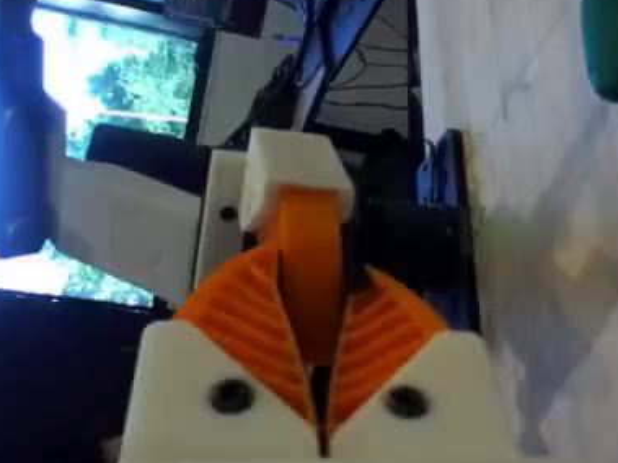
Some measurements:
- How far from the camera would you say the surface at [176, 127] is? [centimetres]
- That's 329 centimetres.
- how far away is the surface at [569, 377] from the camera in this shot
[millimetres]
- The depth is 314 millimetres.
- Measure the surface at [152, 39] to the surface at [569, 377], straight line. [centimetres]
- Just about 341 centimetres.
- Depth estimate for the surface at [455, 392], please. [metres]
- Around 0.15 metres.
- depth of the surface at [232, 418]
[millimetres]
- That's 135 millimetres.
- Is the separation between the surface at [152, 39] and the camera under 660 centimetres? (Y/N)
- Y
